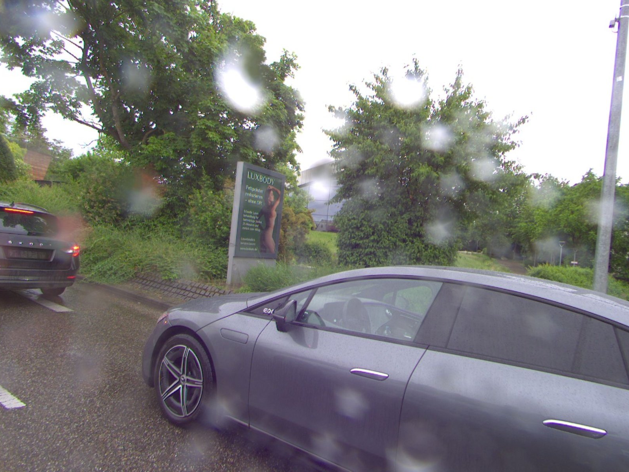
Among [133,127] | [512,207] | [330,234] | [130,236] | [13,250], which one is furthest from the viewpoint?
[330,234]

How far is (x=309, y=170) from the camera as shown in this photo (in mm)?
61161

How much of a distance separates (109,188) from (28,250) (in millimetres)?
6759

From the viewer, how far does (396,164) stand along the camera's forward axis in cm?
683

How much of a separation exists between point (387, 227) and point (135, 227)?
300 inches

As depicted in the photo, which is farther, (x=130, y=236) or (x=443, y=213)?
(x=130, y=236)

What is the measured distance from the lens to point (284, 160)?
14832 millimetres

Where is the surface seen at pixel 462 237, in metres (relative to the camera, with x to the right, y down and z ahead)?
(3.05, 0.02, 7.83)

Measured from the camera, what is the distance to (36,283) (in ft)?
19.5

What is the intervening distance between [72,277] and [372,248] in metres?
5.08

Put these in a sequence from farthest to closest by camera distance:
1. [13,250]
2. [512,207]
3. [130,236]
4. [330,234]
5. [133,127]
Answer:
1. [330,234]
2. [133,127]
3. [130,236]
4. [512,207]
5. [13,250]

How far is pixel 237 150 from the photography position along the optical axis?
453 inches

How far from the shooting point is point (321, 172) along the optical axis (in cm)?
6042

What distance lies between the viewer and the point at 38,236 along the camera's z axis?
601 cm

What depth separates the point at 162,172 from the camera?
37.1 ft

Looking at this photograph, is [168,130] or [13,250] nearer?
[13,250]

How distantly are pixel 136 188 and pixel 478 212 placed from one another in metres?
9.20

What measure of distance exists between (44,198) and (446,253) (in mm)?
19322

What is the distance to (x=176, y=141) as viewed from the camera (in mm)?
11239

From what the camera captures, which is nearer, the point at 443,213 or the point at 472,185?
the point at 472,185

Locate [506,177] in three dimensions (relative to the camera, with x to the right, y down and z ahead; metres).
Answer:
(3.50, -1.03, 6.88)

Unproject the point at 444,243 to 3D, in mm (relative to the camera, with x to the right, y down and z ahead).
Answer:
(2582, 145, 7548)

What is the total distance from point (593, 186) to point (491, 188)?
37453 mm
